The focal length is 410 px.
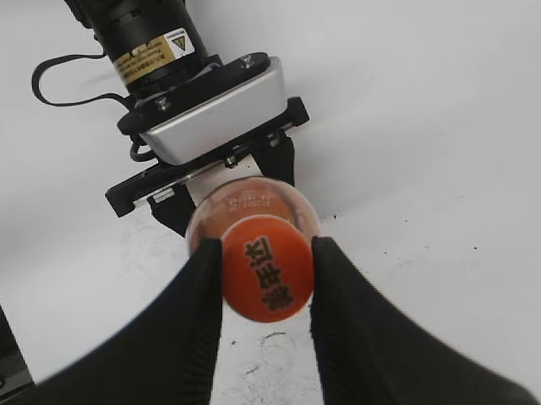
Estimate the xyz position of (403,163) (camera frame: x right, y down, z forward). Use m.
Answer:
(0.116, -0.021, 0.368)

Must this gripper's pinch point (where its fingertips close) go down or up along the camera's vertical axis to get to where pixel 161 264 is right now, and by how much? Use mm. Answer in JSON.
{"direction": "down", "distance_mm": 41}

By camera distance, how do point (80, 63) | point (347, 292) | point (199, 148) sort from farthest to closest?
point (80, 63), point (199, 148), point (347, 292)

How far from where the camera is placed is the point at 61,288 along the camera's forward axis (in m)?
0.349

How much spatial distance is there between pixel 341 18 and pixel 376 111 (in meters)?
0.087

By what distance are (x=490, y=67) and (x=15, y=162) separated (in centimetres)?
41.6

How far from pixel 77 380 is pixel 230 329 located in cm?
31.2

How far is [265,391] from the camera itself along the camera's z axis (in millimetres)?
360

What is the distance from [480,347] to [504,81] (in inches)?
9.36

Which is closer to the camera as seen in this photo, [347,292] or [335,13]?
[347,292]

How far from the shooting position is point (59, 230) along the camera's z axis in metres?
0.349

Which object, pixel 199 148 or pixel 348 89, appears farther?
pixel 348 89

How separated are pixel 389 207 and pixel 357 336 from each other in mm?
308

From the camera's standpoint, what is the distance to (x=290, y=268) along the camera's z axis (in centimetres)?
12.0

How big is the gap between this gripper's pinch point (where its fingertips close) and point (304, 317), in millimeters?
260

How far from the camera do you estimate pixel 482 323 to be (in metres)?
0.372

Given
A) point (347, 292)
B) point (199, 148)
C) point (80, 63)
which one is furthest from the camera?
point (80, 63)

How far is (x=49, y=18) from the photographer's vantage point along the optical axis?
0.348m

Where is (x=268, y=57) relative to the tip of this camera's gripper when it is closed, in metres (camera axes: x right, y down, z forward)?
(-0.001, -0.088, 0.082)

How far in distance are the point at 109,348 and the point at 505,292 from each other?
0.389m

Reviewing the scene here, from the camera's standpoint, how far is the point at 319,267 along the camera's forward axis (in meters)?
0.101

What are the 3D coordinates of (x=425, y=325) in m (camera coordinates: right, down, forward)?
(0.136, 0.123, 0.370)

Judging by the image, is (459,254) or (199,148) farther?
(459,254)

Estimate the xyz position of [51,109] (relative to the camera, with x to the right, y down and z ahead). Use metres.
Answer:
(-0.184, -0.065, 0.348)

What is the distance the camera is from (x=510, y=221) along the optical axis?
374 millimetres

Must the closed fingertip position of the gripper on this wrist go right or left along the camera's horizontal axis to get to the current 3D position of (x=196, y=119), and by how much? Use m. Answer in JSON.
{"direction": "left", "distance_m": 0.034}

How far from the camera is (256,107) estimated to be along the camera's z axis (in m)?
0.201
